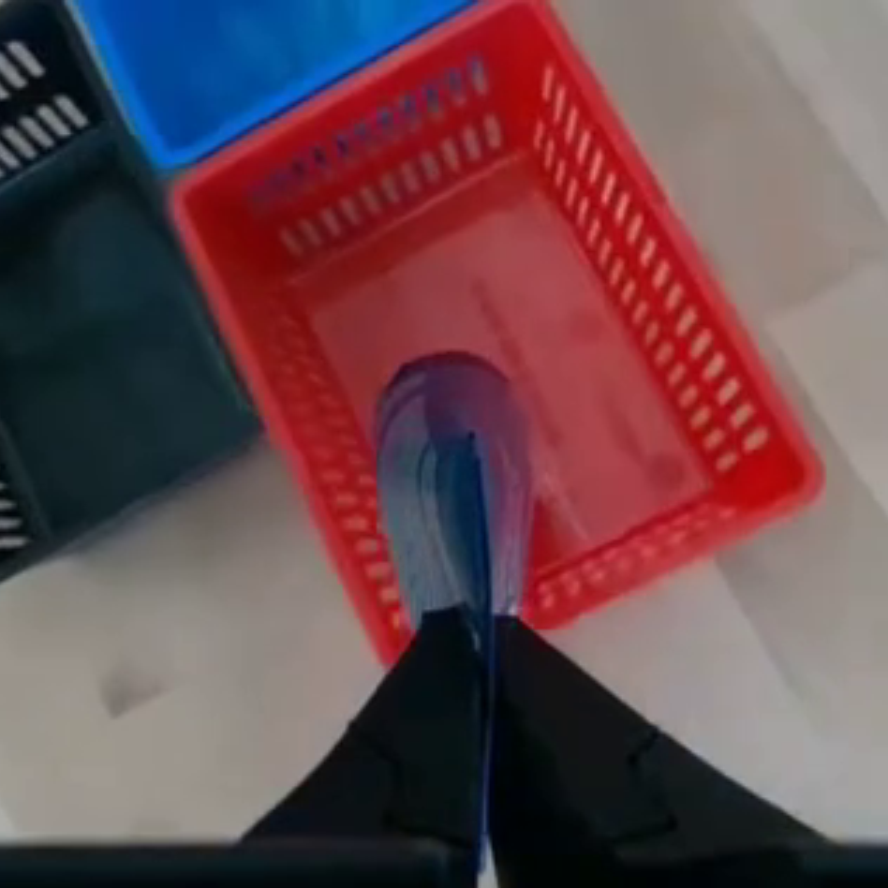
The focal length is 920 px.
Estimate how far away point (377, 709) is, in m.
0.079
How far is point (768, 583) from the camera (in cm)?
26.0
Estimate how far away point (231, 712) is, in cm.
28.4
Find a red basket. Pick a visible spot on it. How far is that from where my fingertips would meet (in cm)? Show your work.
Where the fingertips would meet: pixel (483, 655), depth ≈ 10.9 cm
Red basket: pixel (434, 220), depth ≈ 29.0 cm
Forward = object depth − fingertip depth = 29.0 − 10.9 = 18.1 cm
Right of the fingertips ≈ 0.2 cm
Down from the fingertips ≈ -10.7 cm
Distance = √(forward² + right² + down²) = √(18.1² + 0.2² + (-10.7)²) = 21.0 cm
